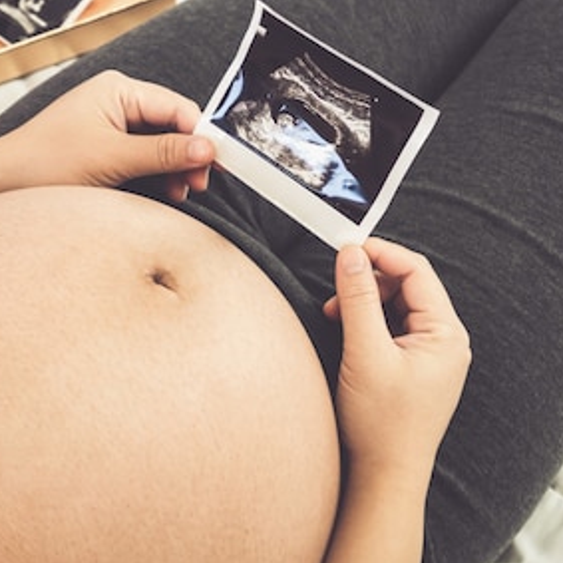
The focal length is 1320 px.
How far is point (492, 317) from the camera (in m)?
0.677
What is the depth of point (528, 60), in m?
0.756
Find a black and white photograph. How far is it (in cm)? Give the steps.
Position in the image: (315, 130)
Edges: (235, 58), (390, 197)
Apparent size = √((390 - 235)² + (197 - 58)²) = 208 px
True size ≈ 10.3 cm
Distance from the camera = focal length × true size / apparent size = 1320 × 10.3 / 208 = 65.4 cm
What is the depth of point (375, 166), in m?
0.641
